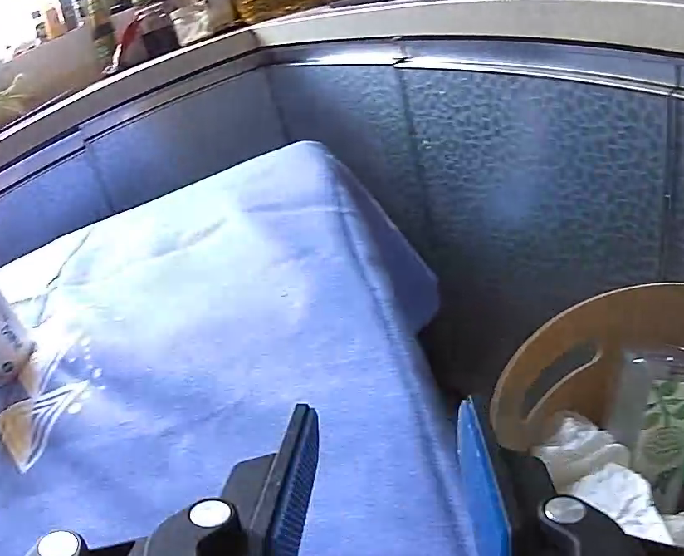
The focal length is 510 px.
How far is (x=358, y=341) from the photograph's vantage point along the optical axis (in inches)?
9.15

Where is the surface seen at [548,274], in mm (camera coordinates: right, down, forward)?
(253, -5, 592)

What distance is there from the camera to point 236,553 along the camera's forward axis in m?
0.073

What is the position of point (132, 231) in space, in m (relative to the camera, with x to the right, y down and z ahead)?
(-0.188, -0.042, 0.429)

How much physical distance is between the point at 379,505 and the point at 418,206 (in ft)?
2.065

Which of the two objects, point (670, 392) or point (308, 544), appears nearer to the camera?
point (308, 544)

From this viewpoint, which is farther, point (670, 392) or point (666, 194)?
point (666, 194)

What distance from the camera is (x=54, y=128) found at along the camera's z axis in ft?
2.412

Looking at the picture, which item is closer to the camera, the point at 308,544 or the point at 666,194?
the point at 308,544

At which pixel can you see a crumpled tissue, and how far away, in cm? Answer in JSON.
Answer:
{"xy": [598, 465], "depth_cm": 23.7}

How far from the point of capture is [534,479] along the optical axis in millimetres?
84

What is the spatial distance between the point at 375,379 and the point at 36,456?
0.642 feet

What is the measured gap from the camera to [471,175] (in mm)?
625

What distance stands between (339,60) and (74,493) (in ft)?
2.273

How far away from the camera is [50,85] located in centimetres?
108.5

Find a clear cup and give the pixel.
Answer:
(664,407)

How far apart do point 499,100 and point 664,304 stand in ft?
1.096

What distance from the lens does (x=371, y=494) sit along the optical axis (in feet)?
0.550

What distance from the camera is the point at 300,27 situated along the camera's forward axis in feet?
2.451
